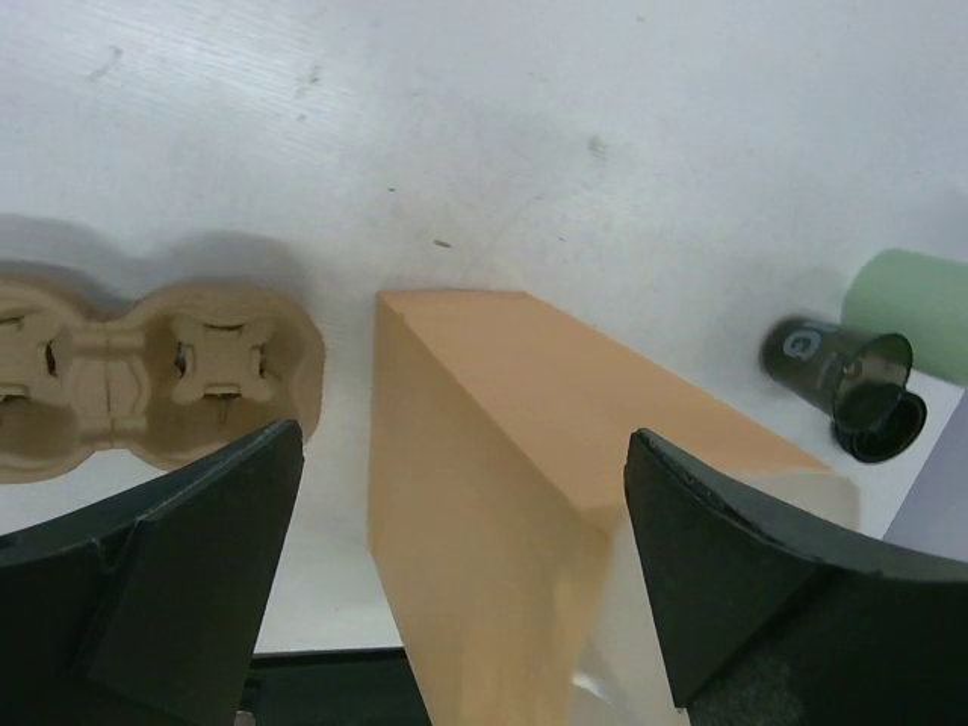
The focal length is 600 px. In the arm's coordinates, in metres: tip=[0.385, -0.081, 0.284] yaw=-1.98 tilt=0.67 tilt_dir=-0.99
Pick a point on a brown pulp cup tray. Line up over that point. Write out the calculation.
Brown pulp cup tray: at (167, 381)
Going straight down, the gripper lands at: (313, 270)
Offset right in the image ≈ -0.090 m
Offset up in the image ≈ -0.052 m
Image right, in the arm's axes = (cos(yaw), sin(yaw)) = (cos(-1.98), sin(-1.98)) = (-0.398, -0.917)
Image up, in the arm's axes = (-sin(yaw), cos(yaw)) = (0.917, -0.398)
Move = offset right · image right + offset up · image up = -0.090 · (-0.398, -0.917) + (-0.052) · (0.917, -0.398) = (-0.012, 0.103) m
Target = tip + move = (0.385, -0.081) + (-0.012, 0.103) = (0.373, 0.022) m
Distance to move = √((-0.012)² + 0.103²) = 0.104 m
Lined up before moving (within 0.02 m)? 0.104 ≥ 0.02, so no
